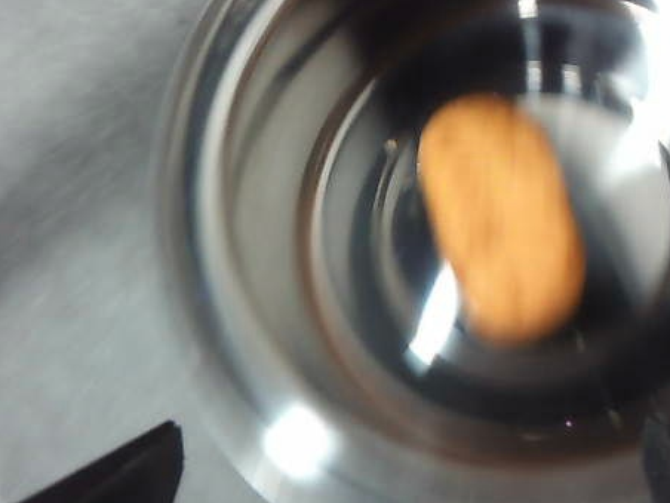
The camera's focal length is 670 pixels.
**Could a parallel gripper set to 20 mm close around the potato at <501, 214>? True or false?**
false

**What is the real-world size of the potato at <501, 214> at its longest?**
about 99 mm

